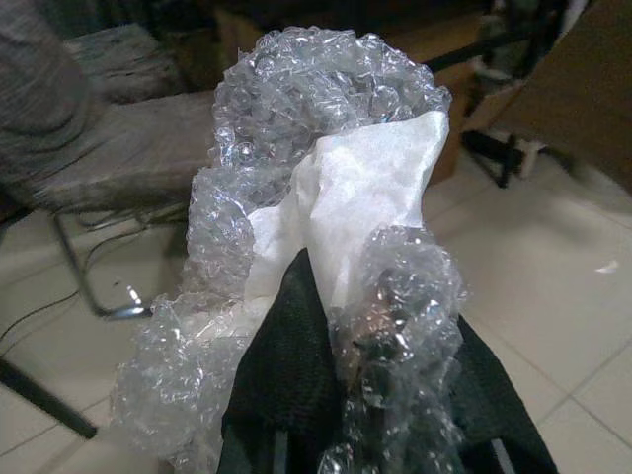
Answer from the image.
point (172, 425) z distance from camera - 10 centimeters.
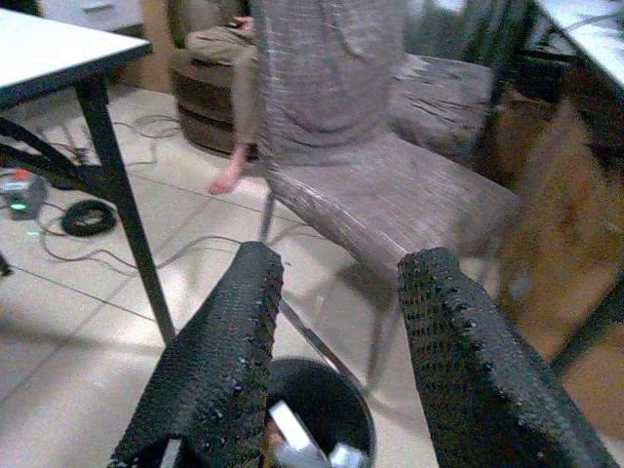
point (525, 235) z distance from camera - 104 centimeters.
